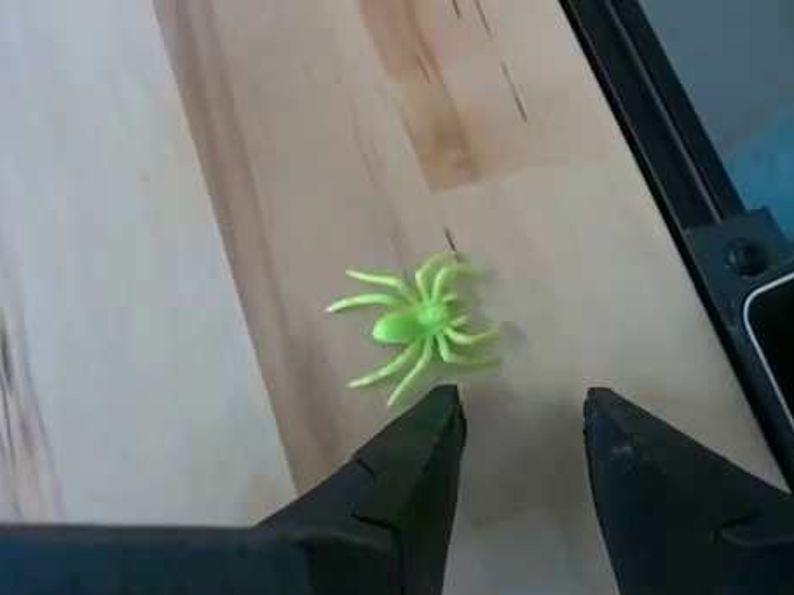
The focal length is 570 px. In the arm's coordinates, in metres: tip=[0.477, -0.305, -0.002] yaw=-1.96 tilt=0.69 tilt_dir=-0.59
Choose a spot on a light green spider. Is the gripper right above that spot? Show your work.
Light green spider: at (423, 323)
Spot straight below the gripper: (521, 420)
Error right in the picture ≈ -0.021 m
Error up in the picture ≈ 0.019 m
Picture right, in the arm's axes = (cos(yaw), sin(yaw)) = (cos(-1.96), sin(-1.96)) = (-0.379, -0.925)
Picture up, in the arm's axes = (-sin(yaw), cos(yaw)) = (0.925, -0.379)
Move = error right × picture right + error up × picture up = -0.021 × (-0.379, -0.925) + 0.019 × (0.925, -0.379) = (0.026, 0.012) m
New position = tip + move = (0.477, -0.305) + (0.026, 0.012) = (0.503, -0.293) m
Distance to move = √(0.026² + 0.012²) = 0.029 m
Lined up (within 0.02 m)? 0.029 ≥ 0.02, so no
